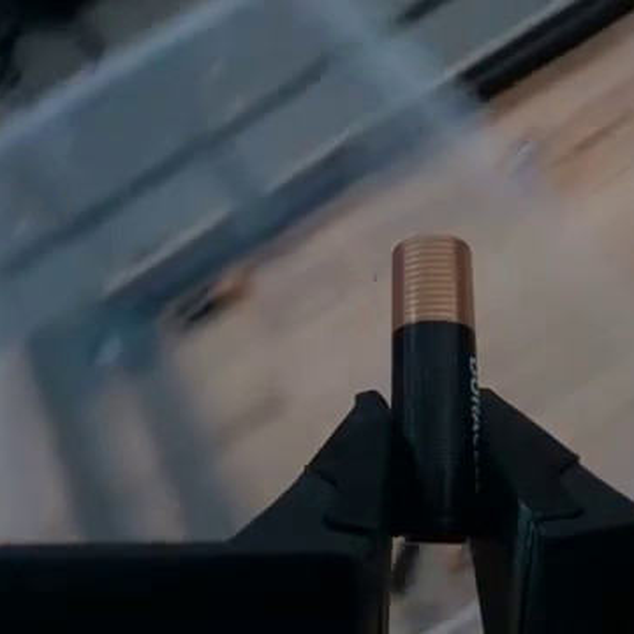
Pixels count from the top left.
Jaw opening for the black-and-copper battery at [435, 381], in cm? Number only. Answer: 1.4
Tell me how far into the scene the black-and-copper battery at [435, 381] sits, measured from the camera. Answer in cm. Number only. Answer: 8.7
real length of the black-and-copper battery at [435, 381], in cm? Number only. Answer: 4.8
